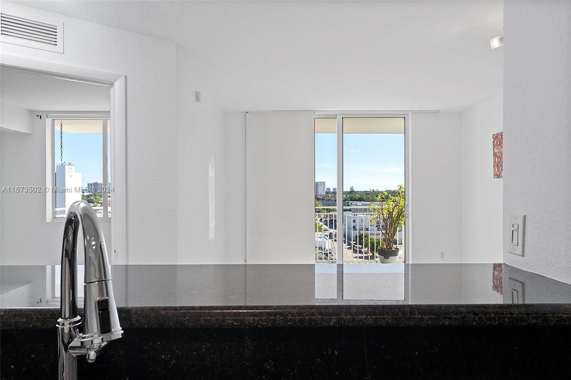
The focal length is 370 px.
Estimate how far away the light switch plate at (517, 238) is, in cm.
116.9
